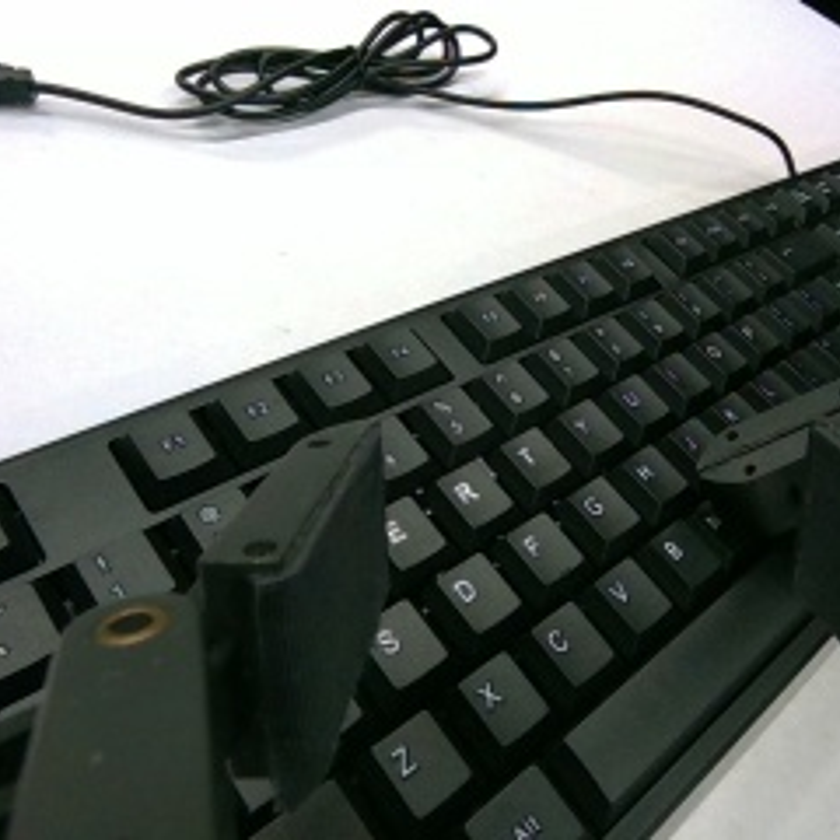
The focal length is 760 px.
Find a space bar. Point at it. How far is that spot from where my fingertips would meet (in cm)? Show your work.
Where the fingertips would meet: at (600, 471), depth ≈ 11.4 cm
Space bar: at (621, 747), depth ≈ 14.3 cm
Forward = object depth - fingertip depth = 14.3 - 11.4 = 2.9 cm
Right of the fingertips ≈ 0.7 cm
Down from the fingertips ≈ 5.4 cm
Straight-line distance = sqrt(forward^2 + right^2 + down^2) = sqrt(2.9^2 + 0.7^2 + 5.4^2) = 6.2 cm
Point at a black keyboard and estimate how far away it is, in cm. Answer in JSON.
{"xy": [593, 638], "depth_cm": 15.4}
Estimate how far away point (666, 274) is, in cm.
24.4
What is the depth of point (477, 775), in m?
0.134
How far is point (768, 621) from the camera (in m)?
0.172
